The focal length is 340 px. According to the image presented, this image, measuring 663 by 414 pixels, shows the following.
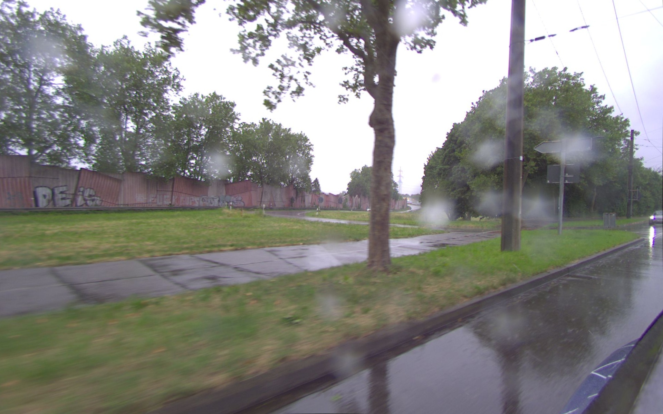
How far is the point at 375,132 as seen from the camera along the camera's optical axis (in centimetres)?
644

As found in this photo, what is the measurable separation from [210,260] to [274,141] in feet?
188

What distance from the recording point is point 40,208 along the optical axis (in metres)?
30.1

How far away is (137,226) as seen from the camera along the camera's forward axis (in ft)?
54.9

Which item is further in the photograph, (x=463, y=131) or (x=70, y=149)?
(x=463, y=131)

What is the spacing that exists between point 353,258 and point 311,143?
70.4m

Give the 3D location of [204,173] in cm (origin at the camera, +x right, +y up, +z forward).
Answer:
(-1710, 407, 4796)

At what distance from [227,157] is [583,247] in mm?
49204

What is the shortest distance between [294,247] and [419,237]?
22.6 ft

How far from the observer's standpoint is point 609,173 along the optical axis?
46766 millimetres

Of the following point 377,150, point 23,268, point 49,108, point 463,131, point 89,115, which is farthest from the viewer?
point 463,131

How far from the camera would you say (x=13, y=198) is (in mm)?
29161

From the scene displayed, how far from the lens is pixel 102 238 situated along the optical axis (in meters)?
11.9

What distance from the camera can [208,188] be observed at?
51.2 metres

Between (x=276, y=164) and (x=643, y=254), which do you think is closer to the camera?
(x=643, y=254)

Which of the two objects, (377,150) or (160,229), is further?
(160,229)

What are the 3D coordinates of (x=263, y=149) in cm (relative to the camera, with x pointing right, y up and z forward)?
(-1214, 975, 6537)

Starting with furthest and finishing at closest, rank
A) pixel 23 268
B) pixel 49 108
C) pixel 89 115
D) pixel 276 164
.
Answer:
pixel 276 164 → pixel 89 115 → pixel 49 108 → pixel 23 268

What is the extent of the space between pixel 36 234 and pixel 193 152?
3629 cm

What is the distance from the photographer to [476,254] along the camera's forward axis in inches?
356

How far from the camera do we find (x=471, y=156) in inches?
1499

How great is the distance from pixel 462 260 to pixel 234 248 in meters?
6.20

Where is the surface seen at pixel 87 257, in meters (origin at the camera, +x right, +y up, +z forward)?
(-5.65, -1.24, 8.09)
